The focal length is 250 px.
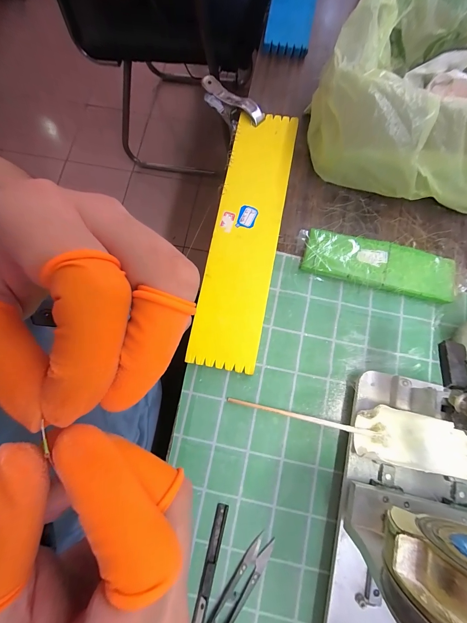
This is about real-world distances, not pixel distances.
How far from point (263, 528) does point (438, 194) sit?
0.423 meters

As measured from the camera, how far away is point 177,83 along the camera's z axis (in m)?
1.301

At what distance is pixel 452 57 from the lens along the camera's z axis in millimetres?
301

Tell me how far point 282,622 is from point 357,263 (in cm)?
38.7

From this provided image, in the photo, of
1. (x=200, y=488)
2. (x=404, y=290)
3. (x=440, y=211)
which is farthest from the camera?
(x=440, y=211)

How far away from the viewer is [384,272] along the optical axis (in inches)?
12.24

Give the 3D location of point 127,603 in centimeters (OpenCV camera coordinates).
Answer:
(-2.9, 8.1, 6.7)

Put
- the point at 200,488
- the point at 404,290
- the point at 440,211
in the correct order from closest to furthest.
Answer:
the point at 200,488 → the point at 404,290 → the point at 440,211

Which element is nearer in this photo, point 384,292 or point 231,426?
point 231,426

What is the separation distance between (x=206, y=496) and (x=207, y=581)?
7.3 cm

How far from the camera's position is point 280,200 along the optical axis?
32.8 cm

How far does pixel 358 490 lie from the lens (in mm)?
238

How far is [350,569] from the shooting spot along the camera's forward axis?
0.238 m

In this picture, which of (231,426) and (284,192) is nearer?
(231,426)

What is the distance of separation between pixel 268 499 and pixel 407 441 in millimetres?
157

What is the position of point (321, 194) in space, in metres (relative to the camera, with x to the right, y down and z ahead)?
(0.117, -0.156, 0.349)

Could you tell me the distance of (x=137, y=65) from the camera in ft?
3.040

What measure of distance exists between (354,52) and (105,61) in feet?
2.927

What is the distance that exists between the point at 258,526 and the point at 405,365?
24.4 centimetres

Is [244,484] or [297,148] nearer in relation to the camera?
[244,484]

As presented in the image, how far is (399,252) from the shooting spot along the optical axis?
1.044ft

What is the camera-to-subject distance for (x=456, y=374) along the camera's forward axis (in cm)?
19.8

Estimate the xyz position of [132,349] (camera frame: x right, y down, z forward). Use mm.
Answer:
(-34, 13, 84)
